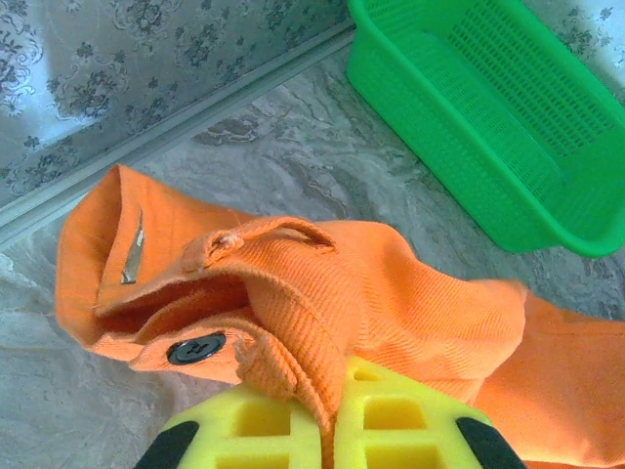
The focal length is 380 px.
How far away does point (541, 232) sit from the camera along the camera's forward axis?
359 mm

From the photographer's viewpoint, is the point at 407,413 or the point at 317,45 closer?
the point at 407,413

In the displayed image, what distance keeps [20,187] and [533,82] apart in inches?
23.47

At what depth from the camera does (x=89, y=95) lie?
1.013ft

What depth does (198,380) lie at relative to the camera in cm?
28.4

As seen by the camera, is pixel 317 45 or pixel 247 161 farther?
pixel 317 45

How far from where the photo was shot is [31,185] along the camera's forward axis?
1.084 feet

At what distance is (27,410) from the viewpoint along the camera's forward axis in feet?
0.801

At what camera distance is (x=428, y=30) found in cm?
54.1

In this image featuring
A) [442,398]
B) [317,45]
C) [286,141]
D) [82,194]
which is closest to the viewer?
[442,398]

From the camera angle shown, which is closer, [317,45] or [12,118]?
[12,118]

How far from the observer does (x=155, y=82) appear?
360 millimetres

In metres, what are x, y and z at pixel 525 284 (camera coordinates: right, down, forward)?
(0.237, 0.056, 0.433)

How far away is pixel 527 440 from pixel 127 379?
272mm

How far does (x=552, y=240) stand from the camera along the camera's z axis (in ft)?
1.177

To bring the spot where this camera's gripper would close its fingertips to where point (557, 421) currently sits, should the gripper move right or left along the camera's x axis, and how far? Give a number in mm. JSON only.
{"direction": "right", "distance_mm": 158}

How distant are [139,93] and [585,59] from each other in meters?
0.542

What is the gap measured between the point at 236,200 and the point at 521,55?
0.431 m

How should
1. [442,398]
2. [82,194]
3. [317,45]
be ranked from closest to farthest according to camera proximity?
[442,398]
[82,194]
[317,45]

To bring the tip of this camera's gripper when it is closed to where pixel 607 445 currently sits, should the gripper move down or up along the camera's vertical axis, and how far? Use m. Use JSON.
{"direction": "down", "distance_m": 0.104}

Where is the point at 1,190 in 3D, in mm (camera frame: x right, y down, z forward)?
(-254, -36, 305)

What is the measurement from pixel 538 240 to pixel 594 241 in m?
0.051

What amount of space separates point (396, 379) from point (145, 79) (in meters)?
0.364

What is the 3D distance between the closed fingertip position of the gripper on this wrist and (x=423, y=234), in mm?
340

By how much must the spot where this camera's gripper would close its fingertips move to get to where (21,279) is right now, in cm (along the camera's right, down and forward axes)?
(-21.3, -0.3, 17.8)

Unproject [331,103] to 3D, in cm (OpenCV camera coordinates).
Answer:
(1.6, -15.2, 44.1)

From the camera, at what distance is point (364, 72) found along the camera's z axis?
1.373 feet
